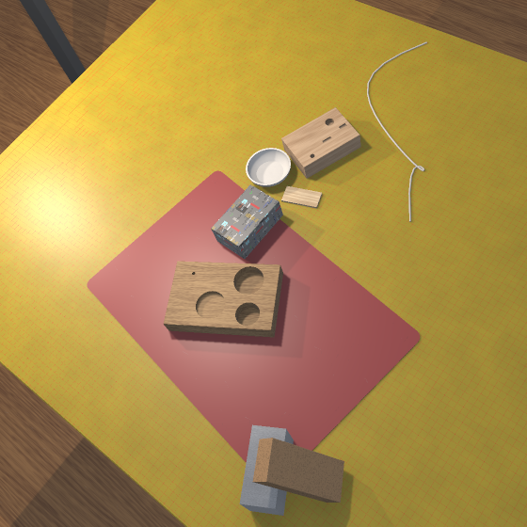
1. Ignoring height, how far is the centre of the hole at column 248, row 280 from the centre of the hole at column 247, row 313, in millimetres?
63
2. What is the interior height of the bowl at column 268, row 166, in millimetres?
20
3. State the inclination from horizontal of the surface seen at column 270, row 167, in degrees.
0
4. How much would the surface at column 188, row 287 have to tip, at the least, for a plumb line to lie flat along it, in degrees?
90
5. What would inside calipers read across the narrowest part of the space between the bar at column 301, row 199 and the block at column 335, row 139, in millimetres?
27
